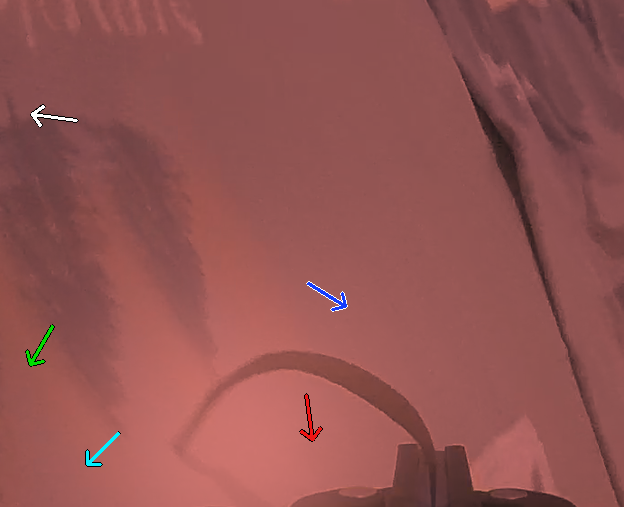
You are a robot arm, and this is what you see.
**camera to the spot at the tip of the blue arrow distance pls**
26.7 centimeters

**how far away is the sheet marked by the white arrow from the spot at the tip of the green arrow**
6.8 centimeters

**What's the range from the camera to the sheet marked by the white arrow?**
17.3 centimeters

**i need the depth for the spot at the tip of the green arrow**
15.1 centimeters

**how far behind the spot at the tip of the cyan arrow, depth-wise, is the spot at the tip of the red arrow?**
6.8 centimeters

